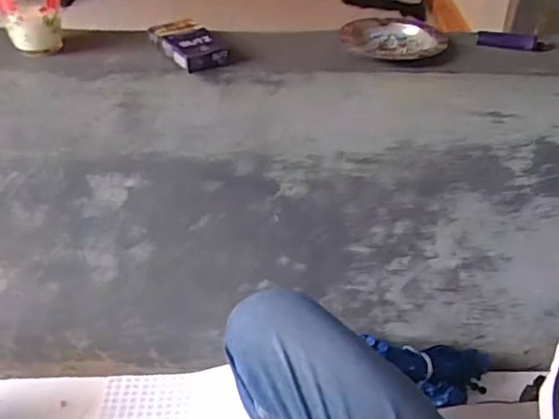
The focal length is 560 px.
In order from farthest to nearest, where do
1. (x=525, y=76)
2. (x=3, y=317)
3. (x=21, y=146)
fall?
1. (x=3, y=317)
2. (x=21, y=146)
3. (x=525, y=76)

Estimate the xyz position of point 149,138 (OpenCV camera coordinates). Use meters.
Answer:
(-0.145, -0.079, 0.644)

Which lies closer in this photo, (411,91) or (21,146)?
(411,91)

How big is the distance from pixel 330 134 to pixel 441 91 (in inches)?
5.06

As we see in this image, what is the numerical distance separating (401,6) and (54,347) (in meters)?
1.570

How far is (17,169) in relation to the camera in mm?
678

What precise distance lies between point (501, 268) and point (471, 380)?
0.643ft

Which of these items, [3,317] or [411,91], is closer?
[411,91]

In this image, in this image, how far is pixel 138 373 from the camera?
906mm

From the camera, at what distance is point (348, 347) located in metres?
0.536

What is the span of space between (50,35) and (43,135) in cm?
10.9

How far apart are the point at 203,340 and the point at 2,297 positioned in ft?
0.927

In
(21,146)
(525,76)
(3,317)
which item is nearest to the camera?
(525,76)

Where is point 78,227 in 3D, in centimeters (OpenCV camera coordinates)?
(-25.3, 2.2, 73.1)

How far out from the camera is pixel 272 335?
21.12 inches

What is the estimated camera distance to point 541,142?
63.6 centimetres

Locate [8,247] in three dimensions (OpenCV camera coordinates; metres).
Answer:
(-0.349, 0.049, 0.753)

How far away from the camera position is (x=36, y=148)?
66.0 cm

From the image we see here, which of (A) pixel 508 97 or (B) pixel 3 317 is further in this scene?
(B) pixel 3 317

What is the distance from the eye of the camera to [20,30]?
0.598m

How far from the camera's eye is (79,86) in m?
0.610

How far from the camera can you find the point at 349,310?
82.1cm

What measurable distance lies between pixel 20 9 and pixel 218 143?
0.779 feet
